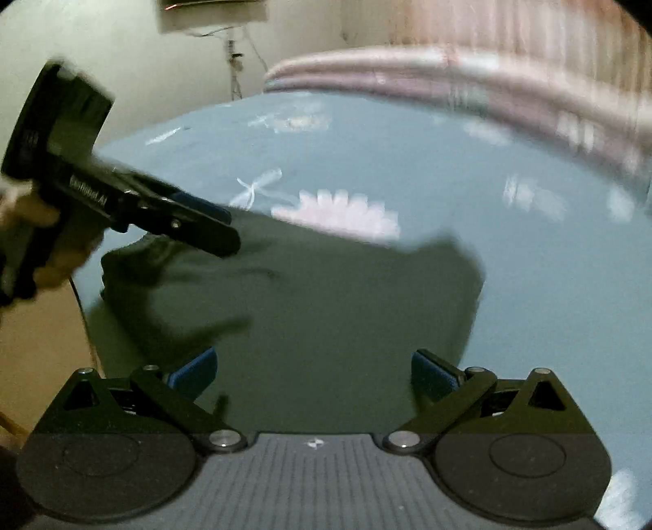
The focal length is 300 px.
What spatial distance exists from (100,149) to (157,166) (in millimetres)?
630

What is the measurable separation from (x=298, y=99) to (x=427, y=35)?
5.680ft

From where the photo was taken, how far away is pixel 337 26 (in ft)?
6.28

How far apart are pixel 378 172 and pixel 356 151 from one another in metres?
0.10

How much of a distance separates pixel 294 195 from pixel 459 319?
0.26 meters

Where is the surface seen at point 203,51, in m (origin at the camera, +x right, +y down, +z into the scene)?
(-0.686, -1.392, 1.368)

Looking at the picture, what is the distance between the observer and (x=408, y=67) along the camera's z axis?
0.78m

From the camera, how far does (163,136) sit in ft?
2.56

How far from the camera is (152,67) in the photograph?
3.964 ft

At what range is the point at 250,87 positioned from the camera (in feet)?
5.71

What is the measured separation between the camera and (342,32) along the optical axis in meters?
1.98

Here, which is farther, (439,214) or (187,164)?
(187,164)

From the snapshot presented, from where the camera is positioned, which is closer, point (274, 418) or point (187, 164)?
point (274, 418)

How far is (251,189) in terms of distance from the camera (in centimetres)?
40.7

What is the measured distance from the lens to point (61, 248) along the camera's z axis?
0.483 ft

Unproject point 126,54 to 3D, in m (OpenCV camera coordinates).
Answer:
(-1.021, -1.222, 1.054)

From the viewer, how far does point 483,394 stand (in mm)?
75

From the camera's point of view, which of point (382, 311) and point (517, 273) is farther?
point (517, 273)

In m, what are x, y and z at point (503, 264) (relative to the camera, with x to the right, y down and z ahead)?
(0.189, -0.017, 0.264)

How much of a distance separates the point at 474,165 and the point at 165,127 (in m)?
1.00

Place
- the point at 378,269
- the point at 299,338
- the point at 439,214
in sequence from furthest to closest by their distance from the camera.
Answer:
the point at 439,214 > the point at 378,269 > the point at 299,338

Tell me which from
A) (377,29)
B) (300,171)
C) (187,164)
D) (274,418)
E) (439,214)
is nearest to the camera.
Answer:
(274,418)

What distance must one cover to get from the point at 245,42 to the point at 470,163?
1881 millimetres
